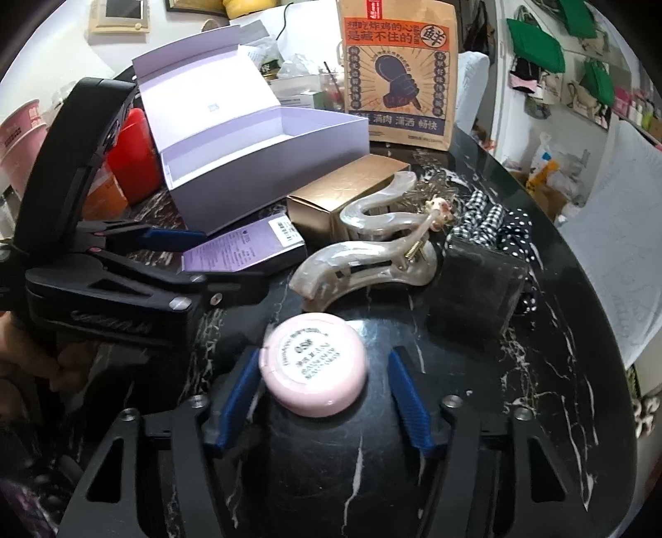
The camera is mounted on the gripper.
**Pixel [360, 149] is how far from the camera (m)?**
0.260

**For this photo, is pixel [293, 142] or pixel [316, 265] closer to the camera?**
pixel [316, 265]

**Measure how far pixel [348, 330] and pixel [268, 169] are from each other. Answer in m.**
0.174

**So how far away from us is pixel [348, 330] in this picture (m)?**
0.113

